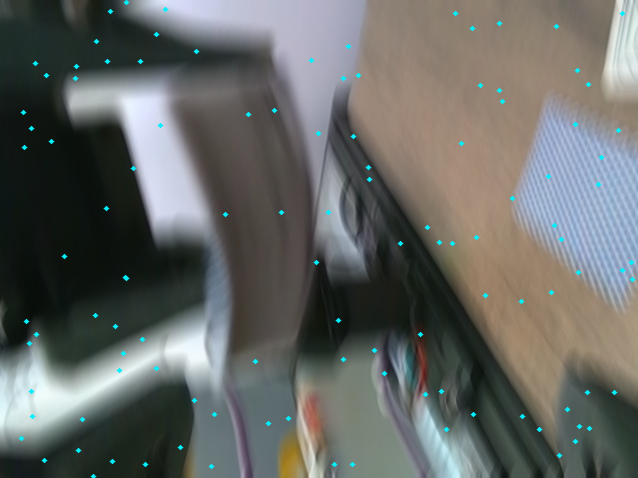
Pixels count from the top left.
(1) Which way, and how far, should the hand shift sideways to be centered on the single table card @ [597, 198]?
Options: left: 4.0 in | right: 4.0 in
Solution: right: 4.0 in
